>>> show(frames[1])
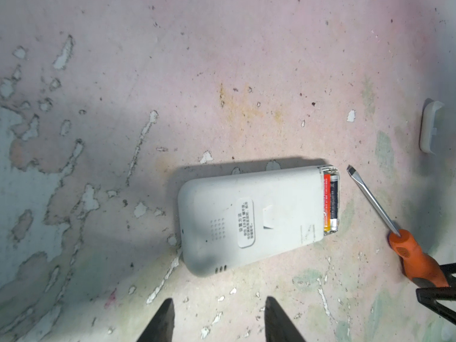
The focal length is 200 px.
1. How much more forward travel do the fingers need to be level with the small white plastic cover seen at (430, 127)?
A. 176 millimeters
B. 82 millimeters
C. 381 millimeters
A. 176 millimeters
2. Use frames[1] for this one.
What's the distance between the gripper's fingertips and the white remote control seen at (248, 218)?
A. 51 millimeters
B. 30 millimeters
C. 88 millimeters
A. 51 millimeters
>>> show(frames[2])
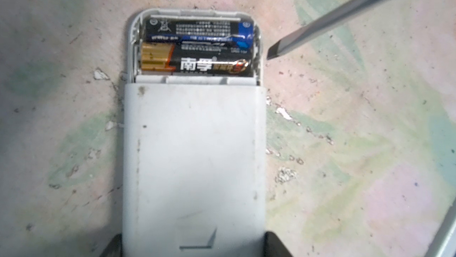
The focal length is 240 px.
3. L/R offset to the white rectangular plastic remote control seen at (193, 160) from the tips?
1 millimeter to the right
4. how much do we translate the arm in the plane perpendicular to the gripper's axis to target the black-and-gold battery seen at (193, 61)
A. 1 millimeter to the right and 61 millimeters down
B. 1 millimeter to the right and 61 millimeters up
B. 1 millimeter to the right and 61 millimeters up
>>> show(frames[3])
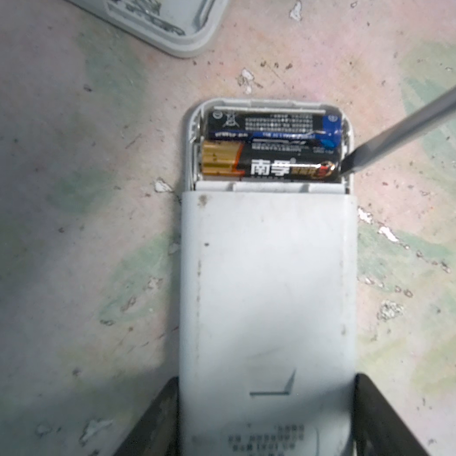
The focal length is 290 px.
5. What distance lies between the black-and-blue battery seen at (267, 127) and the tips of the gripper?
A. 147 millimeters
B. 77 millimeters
B. 77 millimeters
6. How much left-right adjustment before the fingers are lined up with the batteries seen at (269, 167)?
2 millimeters to the right
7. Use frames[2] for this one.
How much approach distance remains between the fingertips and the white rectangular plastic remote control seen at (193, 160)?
7 millimeters
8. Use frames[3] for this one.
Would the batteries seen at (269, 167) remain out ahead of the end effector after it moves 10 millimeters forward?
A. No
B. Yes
B. Yes
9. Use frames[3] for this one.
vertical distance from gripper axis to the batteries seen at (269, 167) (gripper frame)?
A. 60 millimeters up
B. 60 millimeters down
A. 60 millimeters up
